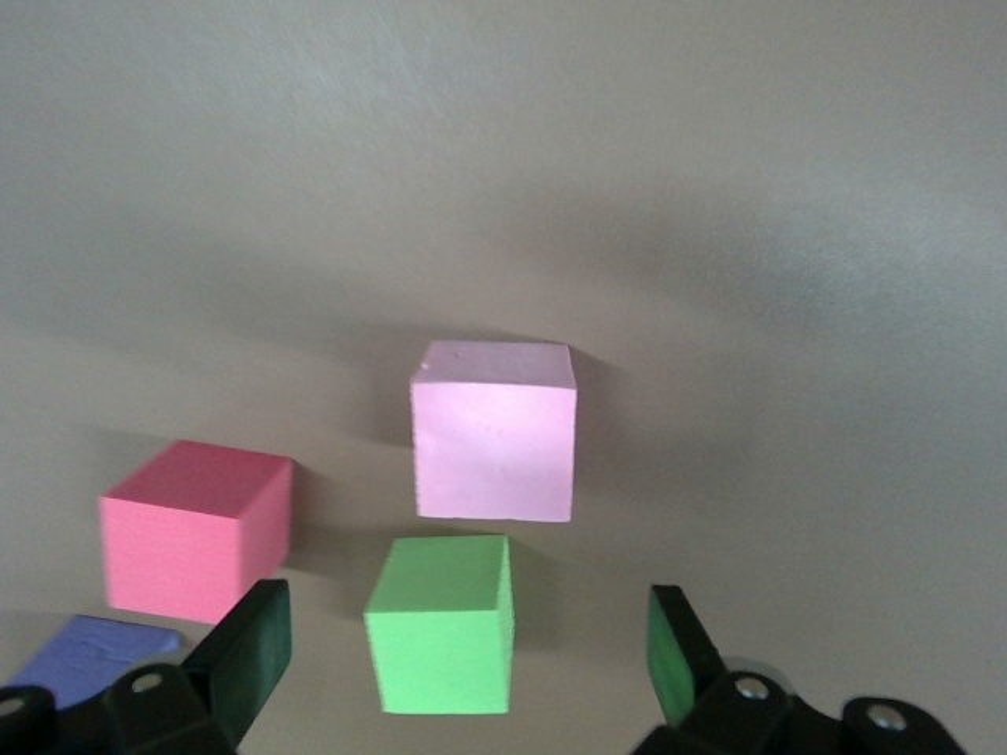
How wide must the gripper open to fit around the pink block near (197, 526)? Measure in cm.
About 8.9 centimetres.
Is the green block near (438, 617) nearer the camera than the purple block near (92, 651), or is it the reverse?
The green block.
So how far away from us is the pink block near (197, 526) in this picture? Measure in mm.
About 263 millimetres.
